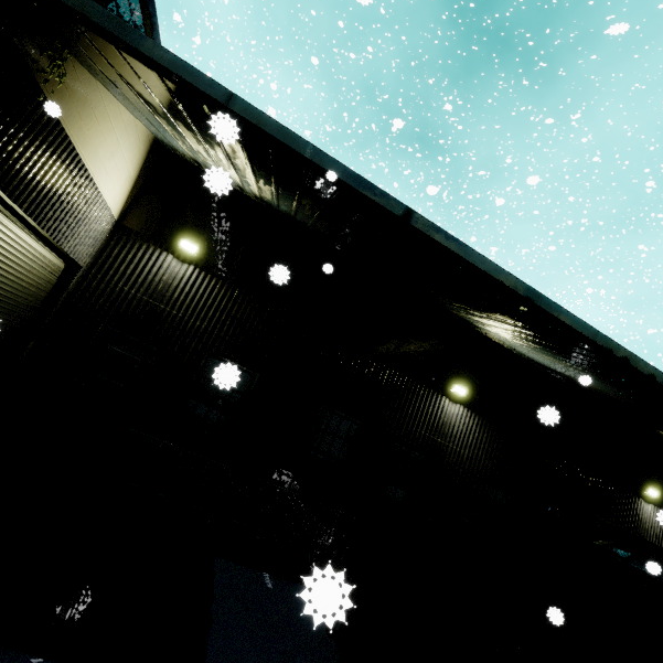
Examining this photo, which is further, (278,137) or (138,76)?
(138,76)

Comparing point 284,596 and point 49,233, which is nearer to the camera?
point 284,596

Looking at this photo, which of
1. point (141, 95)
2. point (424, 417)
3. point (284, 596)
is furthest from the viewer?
point (424, 417)

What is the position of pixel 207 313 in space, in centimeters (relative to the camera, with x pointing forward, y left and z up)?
(948, 331, 46)

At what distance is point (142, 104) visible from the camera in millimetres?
5873

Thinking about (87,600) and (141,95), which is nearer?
(87,600)

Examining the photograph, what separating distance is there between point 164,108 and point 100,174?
316cm

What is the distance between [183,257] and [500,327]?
27.2 ft

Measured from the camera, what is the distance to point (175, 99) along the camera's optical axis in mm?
4536

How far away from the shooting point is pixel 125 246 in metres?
9.08

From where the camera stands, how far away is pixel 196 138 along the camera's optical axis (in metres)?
6.20

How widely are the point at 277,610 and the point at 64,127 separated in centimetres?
836

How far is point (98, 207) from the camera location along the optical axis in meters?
7.98

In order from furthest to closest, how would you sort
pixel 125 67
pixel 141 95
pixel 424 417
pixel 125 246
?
pixel 424 417
pixel 125 246
pixel 141 95
pixel 125 67

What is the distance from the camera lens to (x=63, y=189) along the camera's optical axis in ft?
21.5

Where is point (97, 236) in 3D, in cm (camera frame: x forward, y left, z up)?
(854, 565, 228)

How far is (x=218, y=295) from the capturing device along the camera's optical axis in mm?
9643

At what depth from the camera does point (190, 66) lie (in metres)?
3.89

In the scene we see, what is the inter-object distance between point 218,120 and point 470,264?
3717mm

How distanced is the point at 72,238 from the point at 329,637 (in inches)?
348

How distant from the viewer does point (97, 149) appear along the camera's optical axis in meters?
6.94

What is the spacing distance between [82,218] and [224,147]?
4.12 meters

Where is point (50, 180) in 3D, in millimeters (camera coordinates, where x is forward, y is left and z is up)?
(6112, 4861, 2605)
